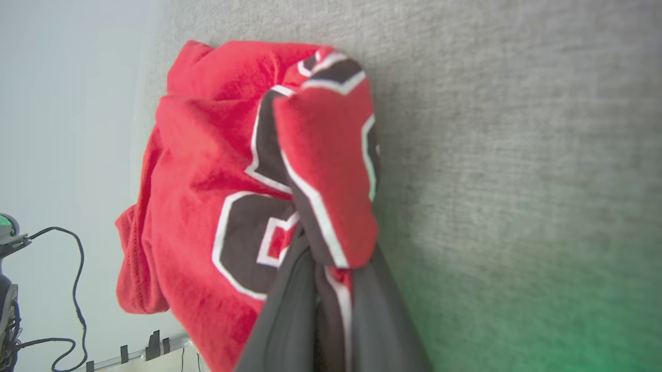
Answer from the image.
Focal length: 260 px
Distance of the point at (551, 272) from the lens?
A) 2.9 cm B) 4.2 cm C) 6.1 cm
C

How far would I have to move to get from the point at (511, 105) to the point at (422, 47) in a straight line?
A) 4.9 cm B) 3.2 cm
B

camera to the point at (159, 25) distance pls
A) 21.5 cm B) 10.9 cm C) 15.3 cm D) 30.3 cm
D

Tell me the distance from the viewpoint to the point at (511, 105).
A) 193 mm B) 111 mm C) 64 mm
C

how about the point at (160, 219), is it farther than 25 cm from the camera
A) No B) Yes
A

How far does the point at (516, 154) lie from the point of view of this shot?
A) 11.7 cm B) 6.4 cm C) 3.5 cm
B

